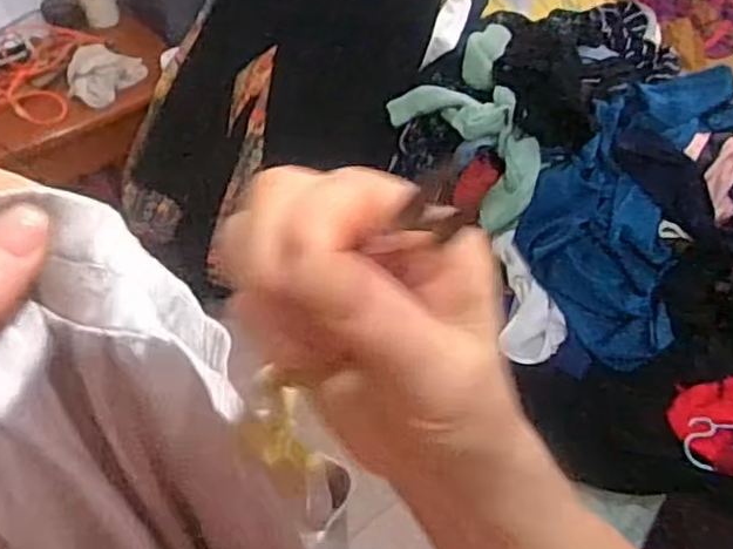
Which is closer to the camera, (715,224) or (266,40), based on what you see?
(715,224)

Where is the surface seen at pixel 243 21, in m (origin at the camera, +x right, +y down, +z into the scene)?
(-0.268, -0.564, 1.645)

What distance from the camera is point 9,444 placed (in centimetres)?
23.8

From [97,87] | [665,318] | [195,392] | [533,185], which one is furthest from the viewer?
[97,87]

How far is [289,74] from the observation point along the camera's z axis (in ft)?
5.550

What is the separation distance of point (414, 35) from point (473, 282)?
1425 mm

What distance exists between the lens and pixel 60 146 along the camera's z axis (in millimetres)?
1620

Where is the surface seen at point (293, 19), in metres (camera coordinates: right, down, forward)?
(-0.159, -0.577, 1.661)

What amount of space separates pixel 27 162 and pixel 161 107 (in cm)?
28.6

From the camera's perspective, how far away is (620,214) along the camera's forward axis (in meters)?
1.301

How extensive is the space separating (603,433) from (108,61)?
123.0cm

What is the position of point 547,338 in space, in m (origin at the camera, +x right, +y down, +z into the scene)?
(0.323, 0.109, 1.322)

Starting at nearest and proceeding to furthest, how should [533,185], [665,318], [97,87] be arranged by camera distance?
1. [665,318]
2. [533,185]
3. [97,87]

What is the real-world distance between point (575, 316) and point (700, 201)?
31.3 centimetres

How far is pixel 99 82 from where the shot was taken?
5.230 ft

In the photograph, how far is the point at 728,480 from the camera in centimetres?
115.6

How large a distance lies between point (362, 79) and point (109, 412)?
1.445m

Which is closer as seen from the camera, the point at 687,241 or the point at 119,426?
the point at 119,426

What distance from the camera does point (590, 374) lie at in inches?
51.06

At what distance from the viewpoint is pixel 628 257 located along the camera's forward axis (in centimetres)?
128.2

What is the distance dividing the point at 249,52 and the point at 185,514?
4.784 ft

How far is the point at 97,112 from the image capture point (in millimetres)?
1613

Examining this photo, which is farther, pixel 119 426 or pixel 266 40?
pixel 266 40
